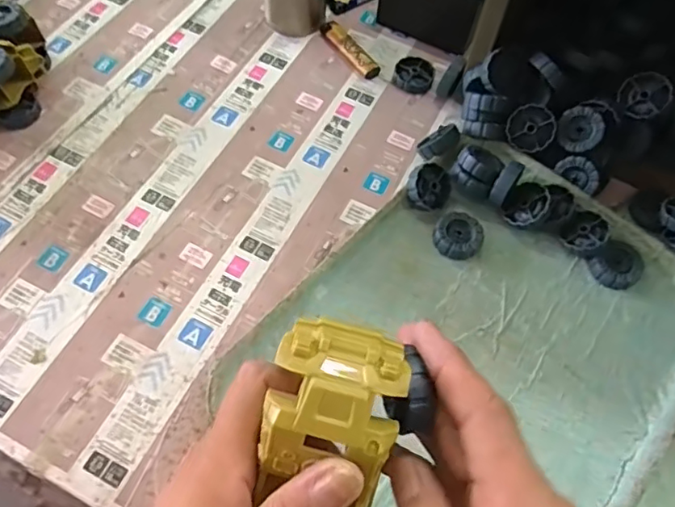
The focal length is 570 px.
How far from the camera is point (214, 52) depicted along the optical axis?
56.2 centimetres

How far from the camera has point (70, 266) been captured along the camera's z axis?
44.2 cm

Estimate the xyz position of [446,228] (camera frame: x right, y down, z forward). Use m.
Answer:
(0.088, -0.020, 0.455)

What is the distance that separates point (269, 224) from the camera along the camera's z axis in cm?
47.1

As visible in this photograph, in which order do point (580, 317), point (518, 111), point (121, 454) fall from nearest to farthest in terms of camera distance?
point (121, 454) < point (580, 317) < point (518, 111)

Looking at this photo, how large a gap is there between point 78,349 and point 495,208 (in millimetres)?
343

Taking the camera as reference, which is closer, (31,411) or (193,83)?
(31,411)

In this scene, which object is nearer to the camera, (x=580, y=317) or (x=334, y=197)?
(x=580, y=317)

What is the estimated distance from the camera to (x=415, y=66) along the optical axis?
1.811ft

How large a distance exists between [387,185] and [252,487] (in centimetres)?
31.5

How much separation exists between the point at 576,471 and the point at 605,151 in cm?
25.6

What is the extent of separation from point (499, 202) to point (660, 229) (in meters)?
0.14

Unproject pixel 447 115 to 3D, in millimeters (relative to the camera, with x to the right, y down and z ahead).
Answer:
(105, -131, 538)

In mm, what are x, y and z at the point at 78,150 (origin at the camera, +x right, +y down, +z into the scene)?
(-227, -90, 497)

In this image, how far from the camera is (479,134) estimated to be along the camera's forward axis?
19.53 inches

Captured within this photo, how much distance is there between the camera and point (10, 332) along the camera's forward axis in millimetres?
415

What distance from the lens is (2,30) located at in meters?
0.50

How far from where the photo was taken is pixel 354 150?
51.3 cm

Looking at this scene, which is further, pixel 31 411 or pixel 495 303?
pixel 495 303

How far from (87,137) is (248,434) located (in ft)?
1.21

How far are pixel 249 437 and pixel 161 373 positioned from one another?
188 mm

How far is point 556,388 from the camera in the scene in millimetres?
409

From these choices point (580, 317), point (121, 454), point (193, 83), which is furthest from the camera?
point (193, 83)
